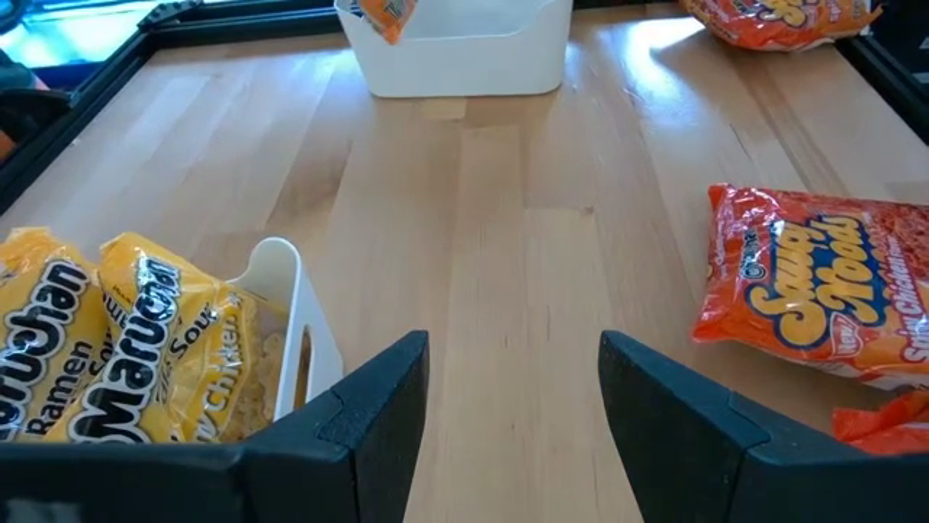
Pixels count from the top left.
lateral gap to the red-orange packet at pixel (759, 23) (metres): right 0.227
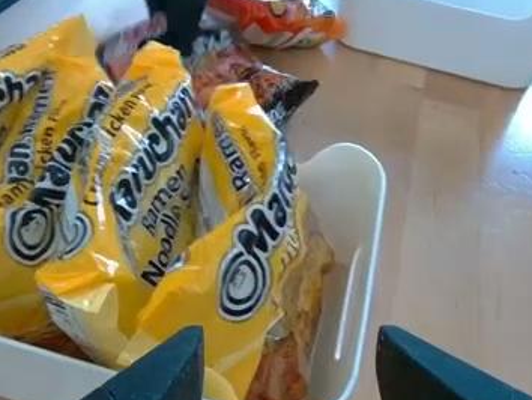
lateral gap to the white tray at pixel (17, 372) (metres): left 0.091
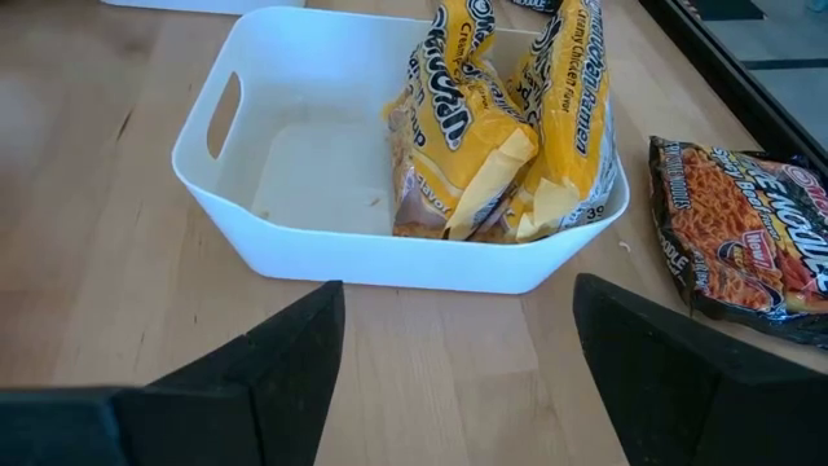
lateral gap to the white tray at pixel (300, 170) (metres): left 0.084
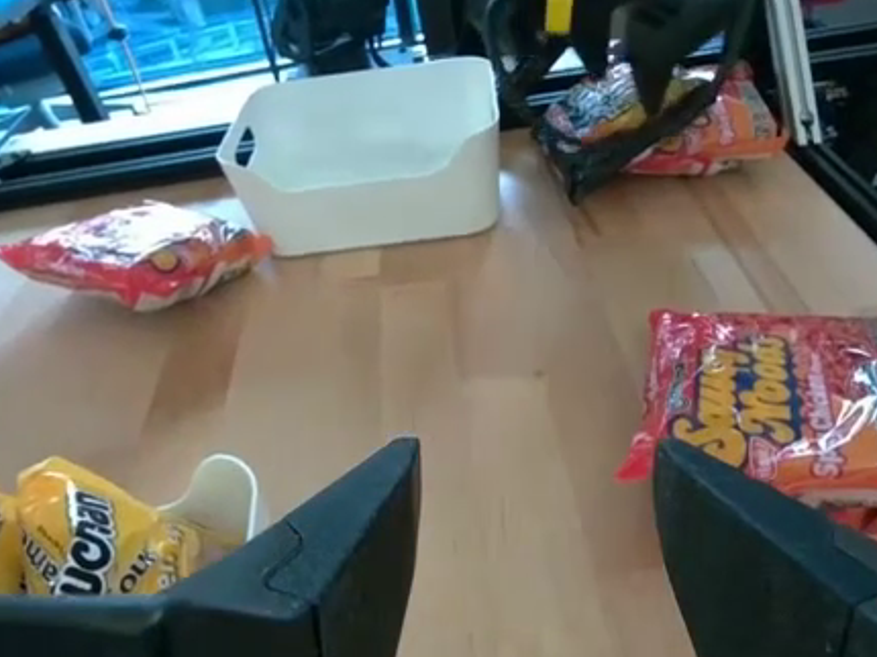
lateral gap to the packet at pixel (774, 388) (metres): right 0.123
